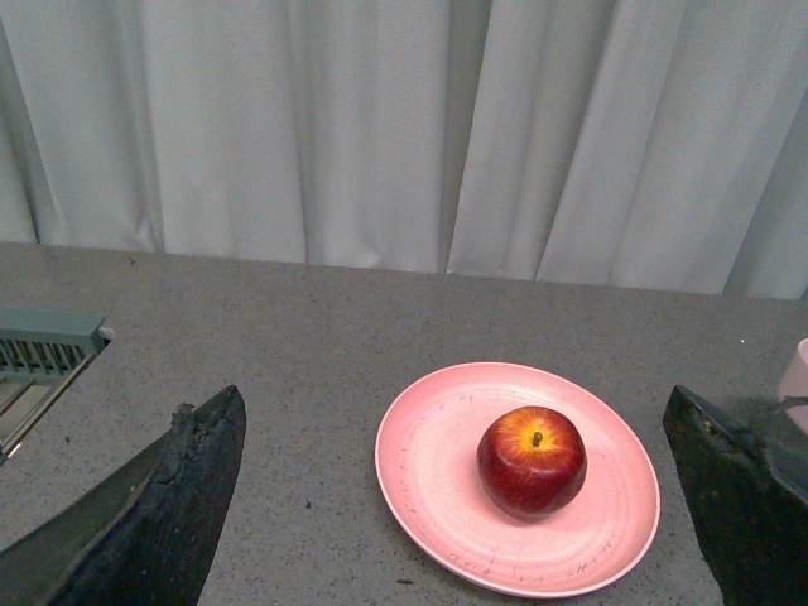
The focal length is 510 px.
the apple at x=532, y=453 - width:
8.0 cm
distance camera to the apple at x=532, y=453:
35.8 cm
